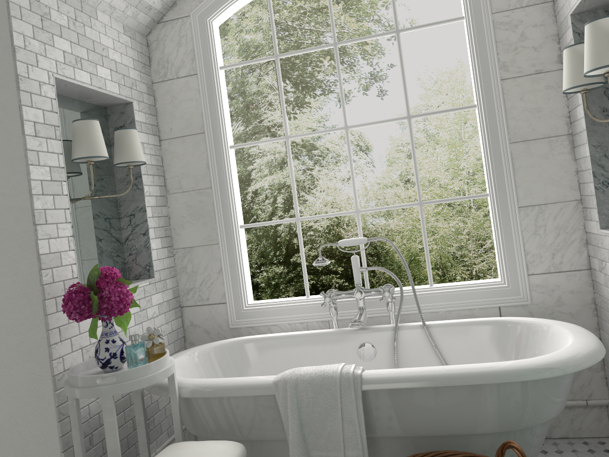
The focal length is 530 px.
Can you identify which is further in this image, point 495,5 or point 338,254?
point 338,254

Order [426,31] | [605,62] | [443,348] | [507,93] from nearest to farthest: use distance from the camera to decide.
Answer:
[605,62], [443,348], [507,93], [426,31]

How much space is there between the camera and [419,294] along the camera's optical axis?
312 centimetres

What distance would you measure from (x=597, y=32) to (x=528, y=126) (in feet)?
3.00

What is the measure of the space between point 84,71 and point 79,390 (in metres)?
1.66

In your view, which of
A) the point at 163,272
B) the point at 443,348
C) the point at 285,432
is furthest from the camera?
the point at 163,272

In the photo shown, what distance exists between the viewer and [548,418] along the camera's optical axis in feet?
6.94

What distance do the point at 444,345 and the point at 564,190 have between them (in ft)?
3.58

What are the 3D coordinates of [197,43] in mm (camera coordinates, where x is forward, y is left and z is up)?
(3428, 694, 1057)

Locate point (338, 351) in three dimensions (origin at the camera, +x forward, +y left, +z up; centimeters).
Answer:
(294, -19, -81)

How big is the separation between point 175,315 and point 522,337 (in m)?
2.07

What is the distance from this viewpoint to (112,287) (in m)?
2.21

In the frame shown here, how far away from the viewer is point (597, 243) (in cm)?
272

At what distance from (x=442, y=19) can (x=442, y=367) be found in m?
7.01

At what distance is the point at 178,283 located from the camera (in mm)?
3489

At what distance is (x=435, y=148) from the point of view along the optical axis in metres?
8.03

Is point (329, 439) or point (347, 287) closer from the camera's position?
point (329, 439)

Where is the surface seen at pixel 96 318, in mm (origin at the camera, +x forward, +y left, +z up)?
(2213, 876, -469)

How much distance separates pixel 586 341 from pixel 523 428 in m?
0.45

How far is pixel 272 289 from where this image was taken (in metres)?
8.67

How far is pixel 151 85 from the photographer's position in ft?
11.5

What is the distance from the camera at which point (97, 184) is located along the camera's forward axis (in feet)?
10.2

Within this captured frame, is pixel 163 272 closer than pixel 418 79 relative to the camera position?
Yes
